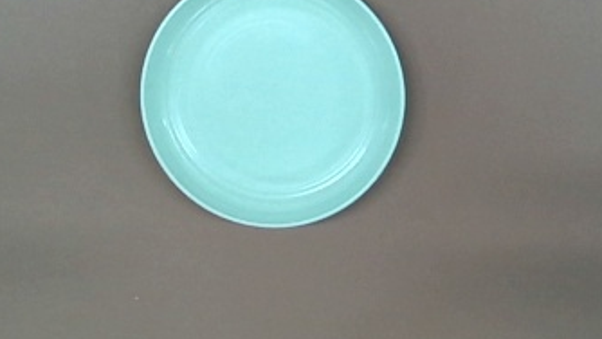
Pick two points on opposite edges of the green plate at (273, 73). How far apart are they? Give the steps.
True span ≈ 19.9 cm
Opposite edges: (141, 96), (404, 96)
Apparent span = 404 − 141 = 263 px
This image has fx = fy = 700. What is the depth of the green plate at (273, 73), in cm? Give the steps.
Distance from the camera = focal length × true span / apparent span = 700 × 19.9 / 263 = 53.0 cm
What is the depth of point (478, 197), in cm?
55.3
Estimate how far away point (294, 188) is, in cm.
54.9
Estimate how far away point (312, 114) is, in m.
0.54
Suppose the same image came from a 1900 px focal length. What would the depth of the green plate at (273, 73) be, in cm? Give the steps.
Distance from the camera = focal length × true span / apparent span = 1900 × 19.9 / 263 = 143.8 cm
